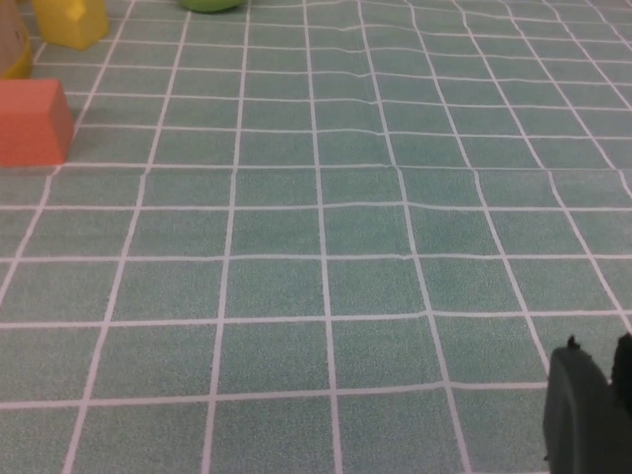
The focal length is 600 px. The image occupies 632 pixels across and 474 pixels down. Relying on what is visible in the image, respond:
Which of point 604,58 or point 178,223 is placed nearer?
point 178,223

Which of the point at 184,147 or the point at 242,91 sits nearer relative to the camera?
the point at 184,147

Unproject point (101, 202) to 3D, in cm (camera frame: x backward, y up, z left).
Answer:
(-33.3, 1.8, 11.4)

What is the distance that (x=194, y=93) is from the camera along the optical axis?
1.391 feet

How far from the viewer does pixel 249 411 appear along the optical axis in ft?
0.78

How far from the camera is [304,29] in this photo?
0.51 metres

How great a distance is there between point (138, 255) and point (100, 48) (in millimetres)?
237

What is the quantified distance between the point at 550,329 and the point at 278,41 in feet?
1.08

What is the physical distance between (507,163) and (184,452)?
0.26 metres

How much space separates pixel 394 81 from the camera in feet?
1.47

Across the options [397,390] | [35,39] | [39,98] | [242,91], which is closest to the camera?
[397,390]

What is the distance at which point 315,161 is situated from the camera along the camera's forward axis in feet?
1.20

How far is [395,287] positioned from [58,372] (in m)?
0.15

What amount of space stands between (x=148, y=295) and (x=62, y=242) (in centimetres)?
6.0

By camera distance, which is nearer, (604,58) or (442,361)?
(442,361)

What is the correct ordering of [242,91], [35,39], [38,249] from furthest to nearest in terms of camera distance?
1. [35,39]
2. [242,91]
3. [38,249]

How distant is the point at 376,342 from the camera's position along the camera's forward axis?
0.859ft

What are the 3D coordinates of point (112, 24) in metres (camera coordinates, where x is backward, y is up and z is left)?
(-0.499, 0.170, 0.162)

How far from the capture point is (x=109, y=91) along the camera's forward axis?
0.42 meters

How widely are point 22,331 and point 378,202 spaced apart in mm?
185

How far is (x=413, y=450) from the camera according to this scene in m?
0.22

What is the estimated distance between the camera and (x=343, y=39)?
497mm

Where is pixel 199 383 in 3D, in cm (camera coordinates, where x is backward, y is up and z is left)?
(-24.6, -6.0, 4.7)
